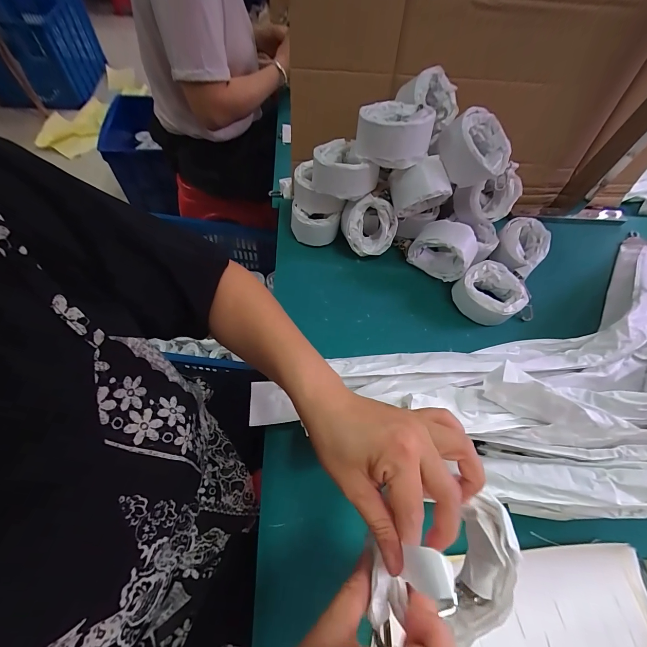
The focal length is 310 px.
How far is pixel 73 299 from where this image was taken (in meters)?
0.175

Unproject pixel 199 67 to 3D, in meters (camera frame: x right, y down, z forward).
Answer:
(-0.268, -0.554, 0.663)

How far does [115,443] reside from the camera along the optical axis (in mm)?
202

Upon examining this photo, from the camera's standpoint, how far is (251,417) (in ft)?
1.277

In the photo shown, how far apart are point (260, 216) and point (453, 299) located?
757mm

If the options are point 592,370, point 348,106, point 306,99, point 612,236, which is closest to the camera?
point 592,370

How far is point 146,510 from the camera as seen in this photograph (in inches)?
8.29

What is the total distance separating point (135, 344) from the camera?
20.9cm

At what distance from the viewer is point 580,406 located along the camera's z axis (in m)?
0.349

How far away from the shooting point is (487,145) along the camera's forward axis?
1.481 ft

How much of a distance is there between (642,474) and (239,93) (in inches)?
36.68

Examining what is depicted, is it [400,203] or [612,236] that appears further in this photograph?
[612,236]

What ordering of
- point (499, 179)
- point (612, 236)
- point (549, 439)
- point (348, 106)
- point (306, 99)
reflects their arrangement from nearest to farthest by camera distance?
1. point (549, 439)
2. point (499, 179)
3. point (612, 236)
4. point (348, 106)
5. point (306, 99)

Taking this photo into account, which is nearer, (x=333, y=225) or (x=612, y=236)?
(x=333, y=225)

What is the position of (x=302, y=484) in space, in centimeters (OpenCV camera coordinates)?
(-2.5, 19.4, 37.1)

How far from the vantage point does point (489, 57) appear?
1.788ft

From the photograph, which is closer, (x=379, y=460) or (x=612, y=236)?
(x=379, y=460)

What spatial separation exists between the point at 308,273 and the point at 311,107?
1.995 feet

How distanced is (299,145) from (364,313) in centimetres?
91.4

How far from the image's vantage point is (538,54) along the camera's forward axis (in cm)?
57.4

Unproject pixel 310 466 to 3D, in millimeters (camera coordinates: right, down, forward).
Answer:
(-16, 178, 383)

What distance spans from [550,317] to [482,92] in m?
0.396

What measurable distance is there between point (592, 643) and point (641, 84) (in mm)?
796
